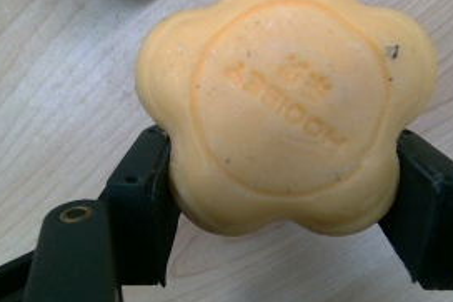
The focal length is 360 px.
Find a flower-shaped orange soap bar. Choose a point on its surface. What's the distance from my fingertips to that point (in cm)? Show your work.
Where the fingertips would meet: at (270, 150), depth ≈ 11.2 cm
Flower-shaped orange soap bar: at (285, 79), depth ≈ 6.8 cm
Forward = object depth - fingertip depth = 6.8 - 11.2 = -4.4 cm
Right of the fingertips ≈ -0.1 cm
Down from the fingertips ≈ -1.4 cm
Total distance = √(forward² + right² + down²) = √((-4.4)² + (-0.1)² + (-1.4)²) = 4.6 cm
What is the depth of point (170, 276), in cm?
15.3
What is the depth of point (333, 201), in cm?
7.3
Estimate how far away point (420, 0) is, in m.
0.131
